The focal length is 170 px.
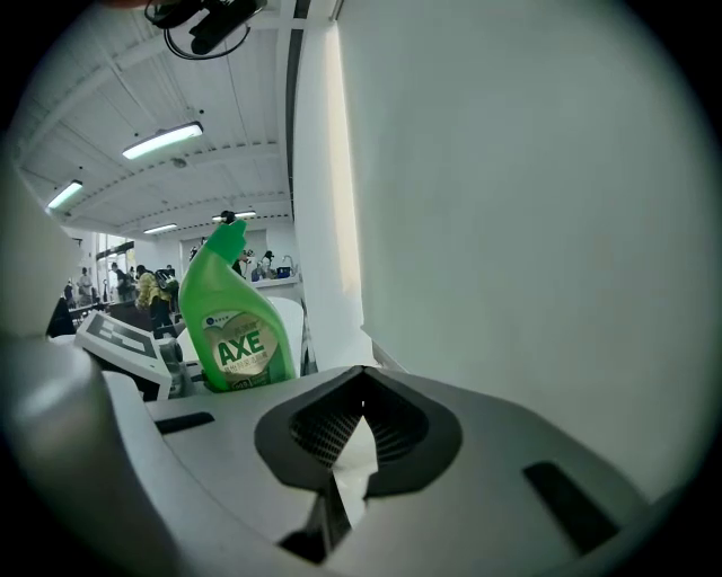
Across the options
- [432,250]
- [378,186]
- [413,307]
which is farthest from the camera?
[378,186]

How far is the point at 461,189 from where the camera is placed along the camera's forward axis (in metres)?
0.166

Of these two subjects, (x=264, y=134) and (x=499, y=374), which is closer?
(x=499, y=374)

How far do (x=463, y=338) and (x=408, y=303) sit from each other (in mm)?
121

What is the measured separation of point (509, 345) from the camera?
13.4 centimetres

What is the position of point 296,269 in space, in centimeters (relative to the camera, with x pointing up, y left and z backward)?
(14.3, 74.7, -184.4)

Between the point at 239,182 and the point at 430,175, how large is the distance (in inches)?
163.06

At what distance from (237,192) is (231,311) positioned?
4.570m

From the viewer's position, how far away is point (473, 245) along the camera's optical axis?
167 mm

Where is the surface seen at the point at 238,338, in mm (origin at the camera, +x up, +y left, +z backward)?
(-48, 105, -123)

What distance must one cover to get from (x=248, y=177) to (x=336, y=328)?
3.800 meters

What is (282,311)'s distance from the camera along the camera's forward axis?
0.945 meters

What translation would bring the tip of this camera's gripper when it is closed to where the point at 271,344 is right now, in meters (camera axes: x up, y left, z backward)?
(-0.004, 0.077, -0.035)

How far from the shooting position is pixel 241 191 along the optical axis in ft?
10.244

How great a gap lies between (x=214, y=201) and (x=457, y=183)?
16.393 ft

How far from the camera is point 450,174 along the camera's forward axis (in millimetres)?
174

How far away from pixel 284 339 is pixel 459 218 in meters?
0.231

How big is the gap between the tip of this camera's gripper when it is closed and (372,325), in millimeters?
374

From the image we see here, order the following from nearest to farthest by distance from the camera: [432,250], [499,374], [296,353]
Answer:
[499,374]
[432,250]
[296,353]

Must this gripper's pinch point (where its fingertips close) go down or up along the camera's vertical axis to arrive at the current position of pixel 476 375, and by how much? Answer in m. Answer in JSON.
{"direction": "down", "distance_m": 0.061}

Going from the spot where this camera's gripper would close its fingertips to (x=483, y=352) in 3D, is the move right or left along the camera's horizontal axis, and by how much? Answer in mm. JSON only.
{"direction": "right", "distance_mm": 145}

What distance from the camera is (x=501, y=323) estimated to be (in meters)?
0.143

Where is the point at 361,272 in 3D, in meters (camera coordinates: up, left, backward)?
(0.032, 0.004, -0.522)

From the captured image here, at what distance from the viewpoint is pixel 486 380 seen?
157mm

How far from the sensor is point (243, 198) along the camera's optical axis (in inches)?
134.96

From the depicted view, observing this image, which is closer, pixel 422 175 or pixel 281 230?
pixel 422 175

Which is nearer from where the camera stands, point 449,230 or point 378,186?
point 449,230
